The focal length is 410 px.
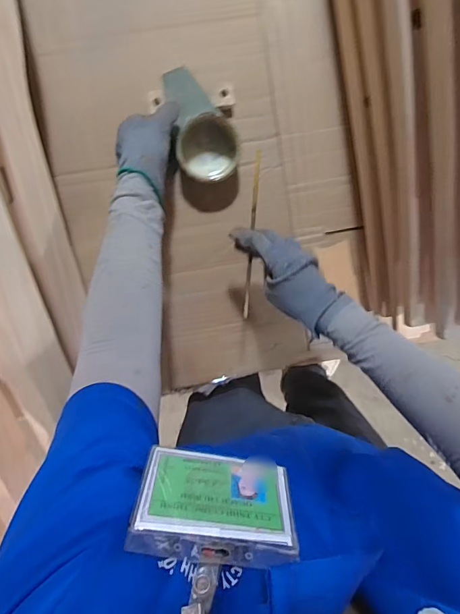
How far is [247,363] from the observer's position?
628 millimetres

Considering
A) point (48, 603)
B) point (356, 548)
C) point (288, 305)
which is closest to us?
point (48, 603)

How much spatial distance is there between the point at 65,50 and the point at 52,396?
0.456 meters

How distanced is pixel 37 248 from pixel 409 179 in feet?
1.329

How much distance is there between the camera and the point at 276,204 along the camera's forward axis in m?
0.583

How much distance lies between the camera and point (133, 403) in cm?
32.7

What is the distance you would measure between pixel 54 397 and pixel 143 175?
24.2cm

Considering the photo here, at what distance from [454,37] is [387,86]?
111 mm

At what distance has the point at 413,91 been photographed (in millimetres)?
383

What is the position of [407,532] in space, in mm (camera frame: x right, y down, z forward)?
(109, 139, 251)

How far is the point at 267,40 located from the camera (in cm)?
55.1

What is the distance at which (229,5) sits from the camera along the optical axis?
55.9cm

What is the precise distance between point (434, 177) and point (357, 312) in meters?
0.148

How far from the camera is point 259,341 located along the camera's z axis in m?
0.623

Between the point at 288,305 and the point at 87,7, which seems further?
the point at 87,7

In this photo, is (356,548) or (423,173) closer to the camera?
(356,548)

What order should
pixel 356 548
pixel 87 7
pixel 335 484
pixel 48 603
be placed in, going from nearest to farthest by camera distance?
pixel 48 603 < pixel 356 548 < pixel 335 484 < pixel 87 7

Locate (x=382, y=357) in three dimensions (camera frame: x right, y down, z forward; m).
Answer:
(0.154, 0.051, 0.411)

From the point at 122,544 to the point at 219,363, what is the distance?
1.338 ft

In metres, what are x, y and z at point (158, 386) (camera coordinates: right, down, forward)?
(-0.067, 0.074, 0.379)

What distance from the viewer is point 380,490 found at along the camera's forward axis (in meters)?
0.290

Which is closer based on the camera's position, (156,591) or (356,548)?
(156,591)

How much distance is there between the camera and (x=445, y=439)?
0.382m
